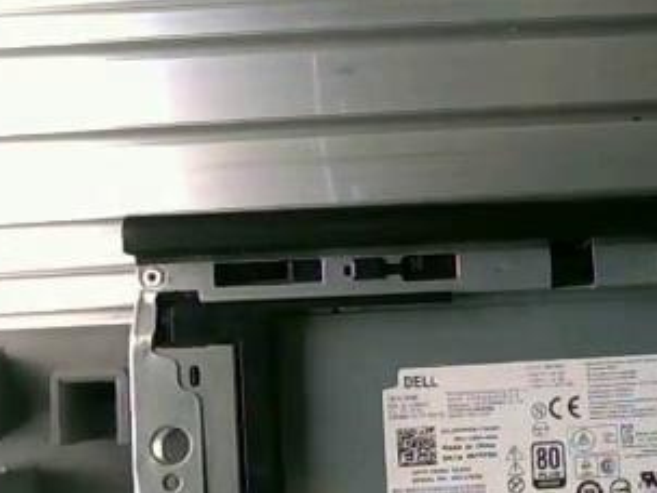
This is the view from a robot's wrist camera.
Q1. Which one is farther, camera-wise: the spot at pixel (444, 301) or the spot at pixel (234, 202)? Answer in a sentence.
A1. Given the spot at pixel (444, 301) and the spot at pixel (234, 202), the farther one from the lens is the spot at pixel (234, 202).

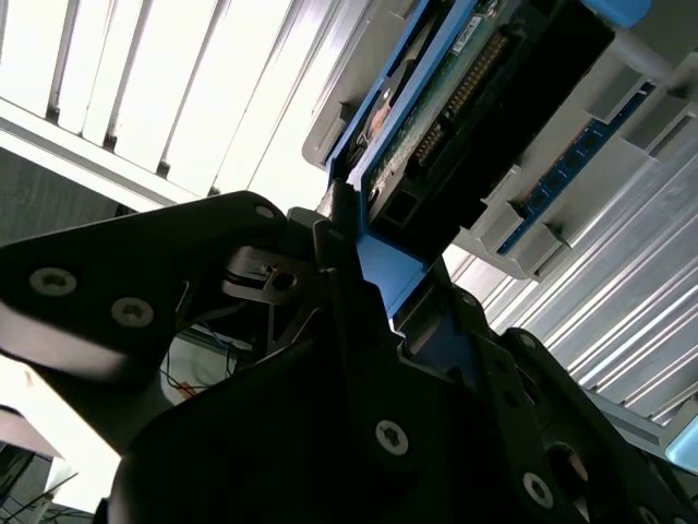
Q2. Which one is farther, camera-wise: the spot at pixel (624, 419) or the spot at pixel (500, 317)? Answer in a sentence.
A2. Given the spot at pixel (624, 419) and the spot at pixel (500, 317), the farther one from the lens is the spot at pixel (624, 419).

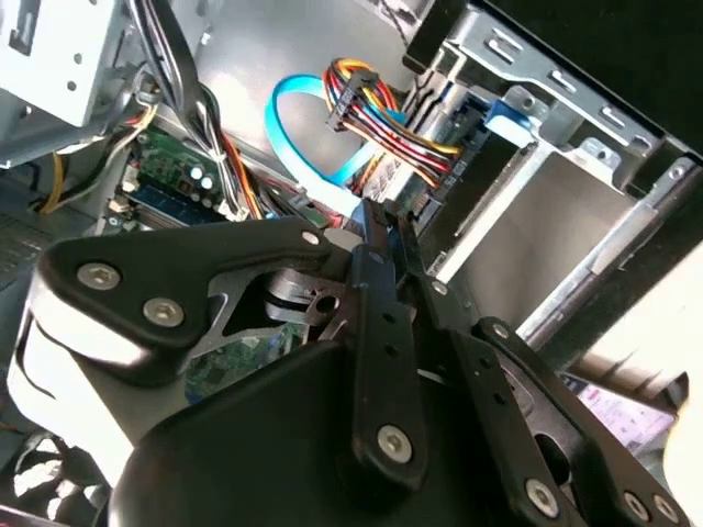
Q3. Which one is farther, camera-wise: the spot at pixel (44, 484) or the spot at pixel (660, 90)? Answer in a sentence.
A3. Given the spot at pixel (44, 484) and the spot at pixel (660, 90), the farther one from the lens is the spot at pixel (44, 484).

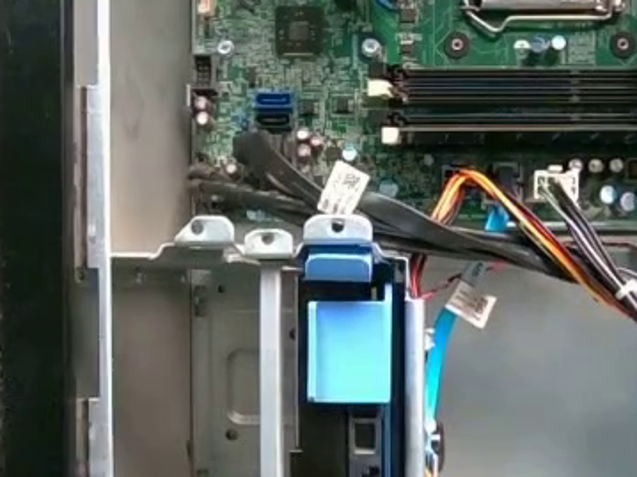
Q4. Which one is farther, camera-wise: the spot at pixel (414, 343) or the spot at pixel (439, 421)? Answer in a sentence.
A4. Given the spot at pixel (414, 343) and the spot at pixel (439, 421), the farther one from the lens is the spot at pixel (439, 421).

